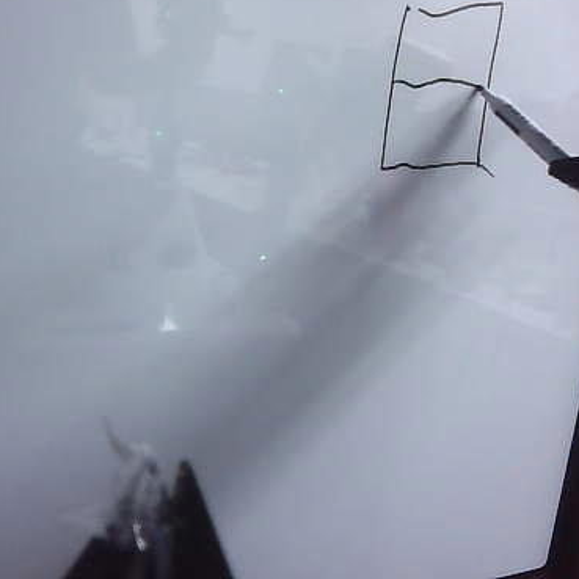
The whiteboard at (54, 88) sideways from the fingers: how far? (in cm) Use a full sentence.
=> Seen from the wrist camera, the whiteboard is offset from the fingertips by 10.3 cm left.
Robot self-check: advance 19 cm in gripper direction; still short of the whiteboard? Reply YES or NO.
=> YES.
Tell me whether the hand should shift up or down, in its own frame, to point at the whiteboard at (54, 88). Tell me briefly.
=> Move down.
